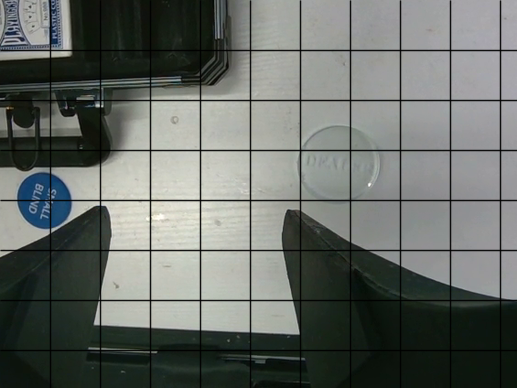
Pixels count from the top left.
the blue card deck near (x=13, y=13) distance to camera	29 cm.
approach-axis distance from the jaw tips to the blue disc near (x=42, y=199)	11 cm.
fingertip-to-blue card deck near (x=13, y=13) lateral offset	14 cm to the left.
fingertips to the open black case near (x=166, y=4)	19 cm.
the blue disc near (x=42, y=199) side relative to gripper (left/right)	Left.
